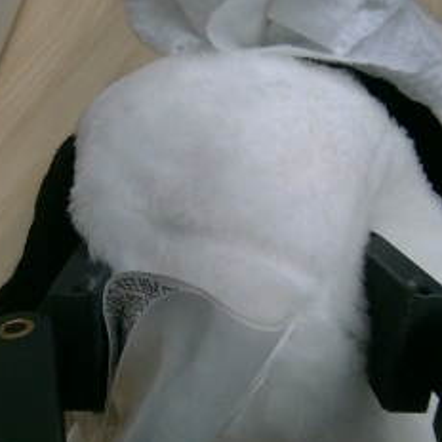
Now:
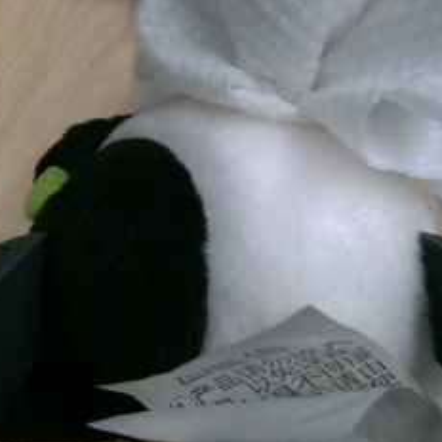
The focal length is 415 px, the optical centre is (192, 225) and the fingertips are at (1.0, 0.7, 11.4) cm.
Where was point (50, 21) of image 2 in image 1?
[87, 17]
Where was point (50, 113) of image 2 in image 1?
[80, 103]
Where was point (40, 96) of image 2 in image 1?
[71, 85]
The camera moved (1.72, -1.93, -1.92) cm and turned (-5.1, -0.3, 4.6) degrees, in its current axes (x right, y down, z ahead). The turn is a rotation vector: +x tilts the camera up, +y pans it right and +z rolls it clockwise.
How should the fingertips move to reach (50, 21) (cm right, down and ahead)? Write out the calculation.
Match in image 1: (87, 17)
Lens distortion: small
Without the rotation = (87, 17) rotated by (5.1, 0.3, -4.6) degrees = (65, -21)
Shift in y = -21 - 21 = -42 px
Pixels from centre = -21 - 225 = -246 px
Depth = (focal length × move down - pixels from centre × move ahead) / shift = (415 × (-1.93) - (-246) × (-1.92)) / (-42) = (-800.95 - 472.32) / (-42) = -1273.27 / (-42) = 30.3 cm
Right of the camera ≈ -10.4 cm
Down from the camera ≈ -15.0 cm
Offset = (right, down, depth) - fingertips = (-10.4, -15.0, 30.3) - (1.0, 0.7, 11.4) = (-11.4, -15.7, 18.9) cm
Between the fingers? no
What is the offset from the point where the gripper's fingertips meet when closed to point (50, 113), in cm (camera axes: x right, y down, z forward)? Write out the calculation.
Match in image 1: (80, 103)
Lens distortion: small
Without the rotation = (80, 103) rotated by (5.1, 0.3, -4.6) degrees = (68, 72)
Shift in y = 72 - 113 = -41 px
Pixels from centre = 72 - 225 = -153 px
Depth = (focal length × move down - pixels from centre × move ahead) / shift = (415 × (-1.93) - (-153) × (-1.92)) / (-41) = (-800.95 - 293.76) / (-41) = -1094.71 / (-41) = 26.7 cm
Right of the camera = (x - centre x) × depth / focal length = (50 - 192) × 26.7 / 415 = -9.1 cm
Down from the camera = (y - centre y) × depth / focal length = (113 - 225) × 26.7 / 415 = -7.2 cm
Offset = (right, down, depth) - fingertips = (-9.1, -7.2, 26.7) - (1.0, 0.7, 11.4) = (-10.1, -7.9, 15.3) cm
Between the fingers? no
